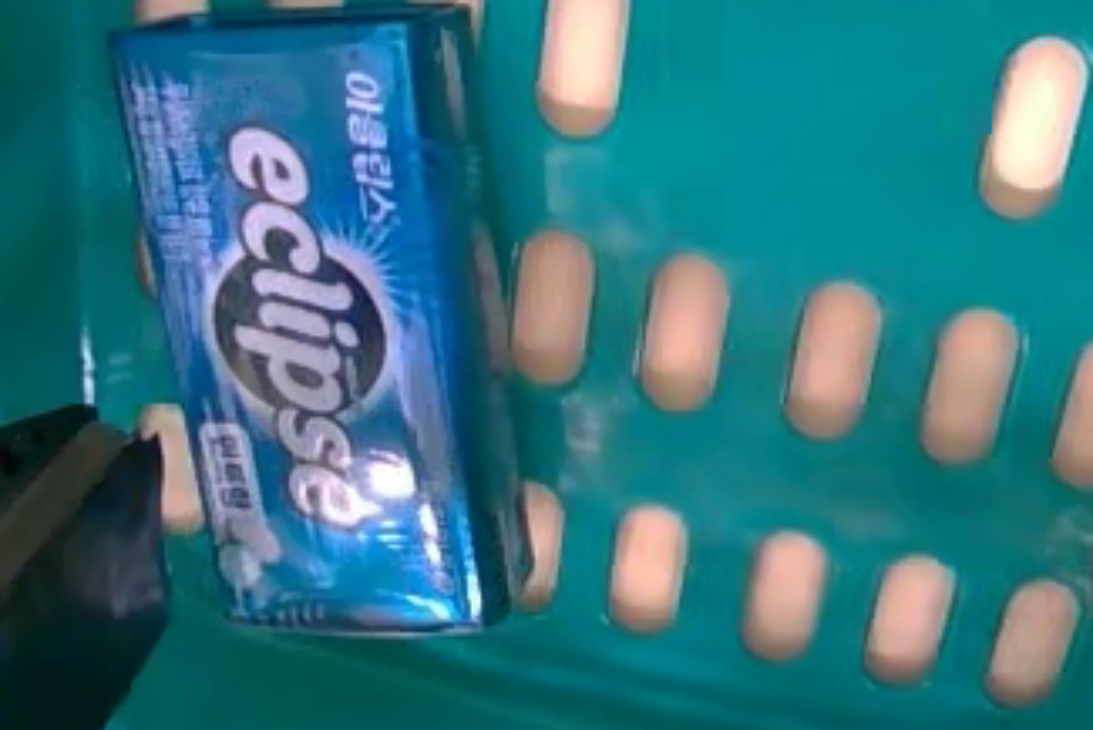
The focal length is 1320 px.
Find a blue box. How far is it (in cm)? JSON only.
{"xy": [307, 173], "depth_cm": 15.0}
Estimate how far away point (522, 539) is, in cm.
18.0
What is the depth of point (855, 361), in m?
0.175
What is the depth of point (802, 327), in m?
0.174
